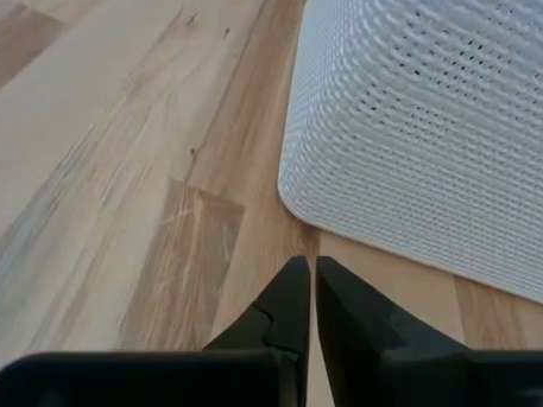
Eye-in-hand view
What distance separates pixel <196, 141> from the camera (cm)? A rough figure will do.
About 22 cm.
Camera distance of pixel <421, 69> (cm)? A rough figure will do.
It's 13 cm away.
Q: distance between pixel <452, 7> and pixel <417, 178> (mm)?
They're about 70 mm apart.
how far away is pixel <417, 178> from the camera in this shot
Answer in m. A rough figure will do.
I'd estimate 0.16 m.
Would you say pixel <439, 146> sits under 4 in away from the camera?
No.
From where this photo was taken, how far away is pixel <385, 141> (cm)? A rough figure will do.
Pixel <385, 141> sits about 15 cm away.
